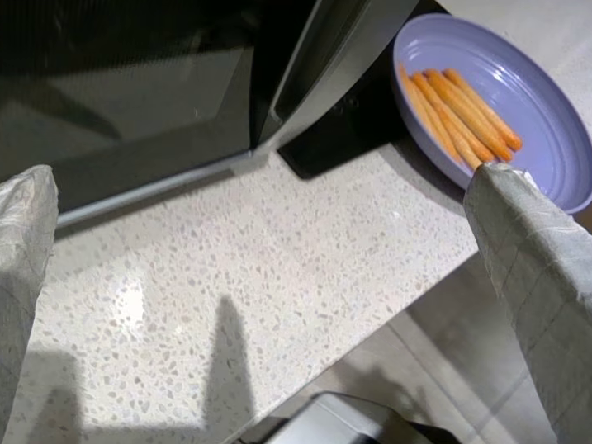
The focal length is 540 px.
i need the depth for the plate at (545, 125)
(in metres) About 0.493 m.
i need the depth for the spot at pixel (539, 84)
(in metres) About 0.504 m.
i need the depth for the spot at pixel (526, 295)
(in metres) About 0.104 m.
i need the depth for the spot at pixel (160, 369)
(in metres) About 0.239 m.
